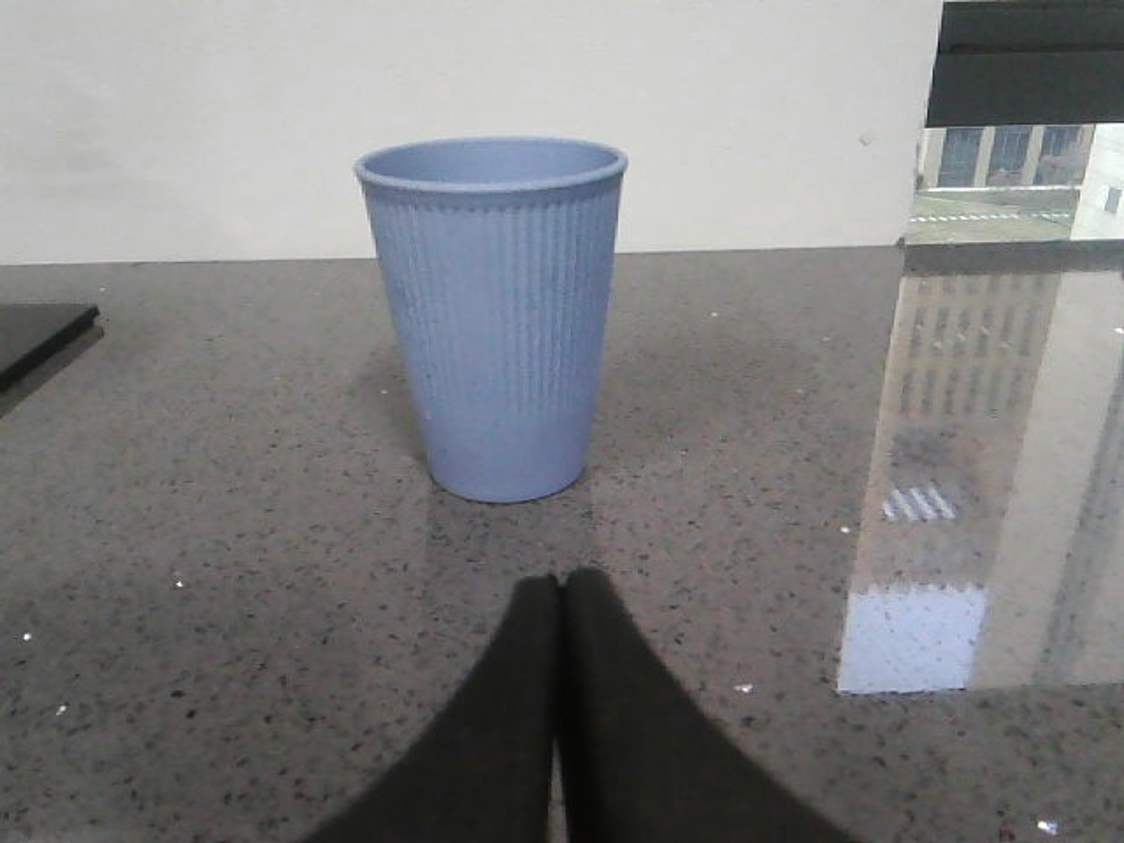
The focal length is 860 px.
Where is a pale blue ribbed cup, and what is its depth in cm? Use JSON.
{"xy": [494, 229], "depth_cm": 23.4}
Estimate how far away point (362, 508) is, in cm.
28.6
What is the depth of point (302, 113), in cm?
52.7
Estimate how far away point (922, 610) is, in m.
0.237
